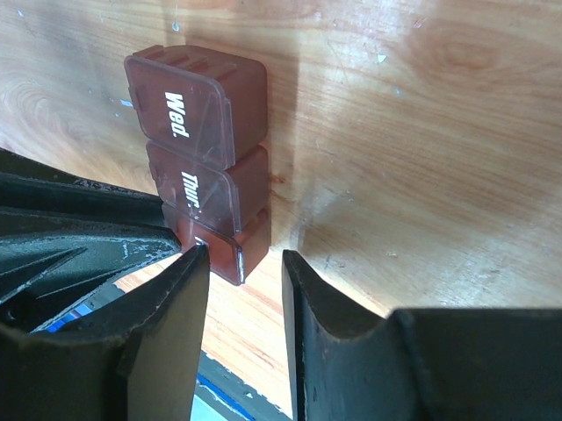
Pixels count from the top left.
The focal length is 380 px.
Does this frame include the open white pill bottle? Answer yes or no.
no
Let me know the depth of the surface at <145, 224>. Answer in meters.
roughly 0.146 meters
